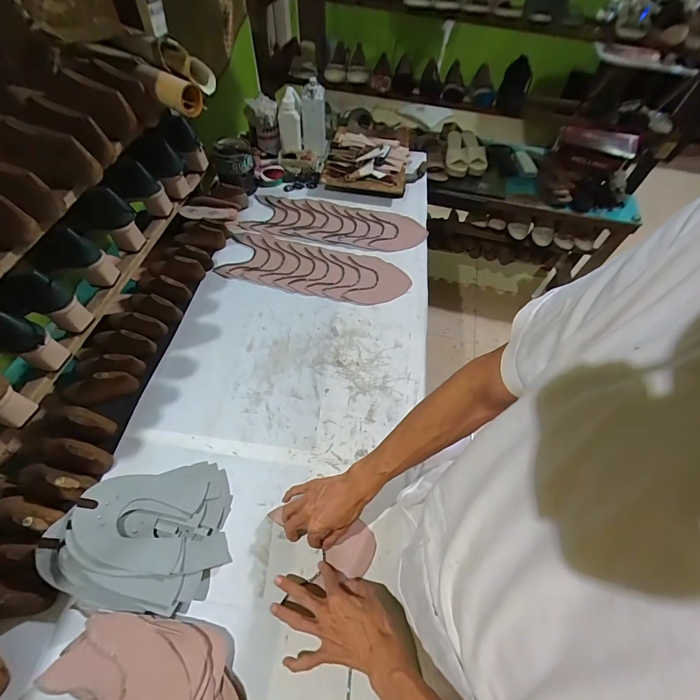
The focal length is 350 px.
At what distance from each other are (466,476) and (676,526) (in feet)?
0.686

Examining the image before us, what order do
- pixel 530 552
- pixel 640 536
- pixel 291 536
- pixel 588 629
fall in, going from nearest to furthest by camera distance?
pixel 640 536
pixel 588 629
pixel 530 552
pixel 291 536

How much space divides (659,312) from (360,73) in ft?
4.589

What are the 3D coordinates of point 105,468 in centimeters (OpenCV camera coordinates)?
(-43.8, 21.3, 62.7)

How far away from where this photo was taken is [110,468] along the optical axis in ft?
2.068

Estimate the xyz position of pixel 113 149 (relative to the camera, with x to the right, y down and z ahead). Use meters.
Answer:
(-0.417, -0.352, 0.615)

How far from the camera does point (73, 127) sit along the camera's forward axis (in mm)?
583

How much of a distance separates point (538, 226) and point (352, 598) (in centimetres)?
165.2

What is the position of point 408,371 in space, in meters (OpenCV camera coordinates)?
(0.130, 0.047, 0.775)

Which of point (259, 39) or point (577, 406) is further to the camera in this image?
point (259, 39)

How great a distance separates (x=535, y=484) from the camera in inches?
10.37

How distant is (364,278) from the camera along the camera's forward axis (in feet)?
3.003

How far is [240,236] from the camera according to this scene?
979 millimetres

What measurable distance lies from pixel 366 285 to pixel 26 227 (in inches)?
25.46

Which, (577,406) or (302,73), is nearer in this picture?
(577,406)

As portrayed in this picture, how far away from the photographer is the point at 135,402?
70.1cm

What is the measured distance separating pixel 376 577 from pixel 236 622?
0.223 meters

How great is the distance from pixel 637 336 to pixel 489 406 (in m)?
0.213

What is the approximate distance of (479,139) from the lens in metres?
1.560

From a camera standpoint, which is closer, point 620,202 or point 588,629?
point 588,629

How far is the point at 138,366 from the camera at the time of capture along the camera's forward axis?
720 mm

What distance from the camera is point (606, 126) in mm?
1228

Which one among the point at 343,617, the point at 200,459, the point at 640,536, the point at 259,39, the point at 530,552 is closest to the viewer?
the point at 640,536
